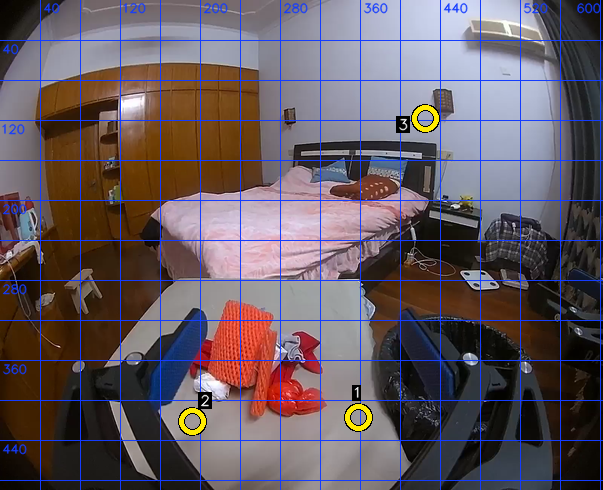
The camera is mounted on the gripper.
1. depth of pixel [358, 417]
Roughly 0.27 meters
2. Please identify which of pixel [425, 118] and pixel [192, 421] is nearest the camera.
Pixel [192, 421]
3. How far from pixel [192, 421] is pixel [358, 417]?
Roughly 0.26 meters
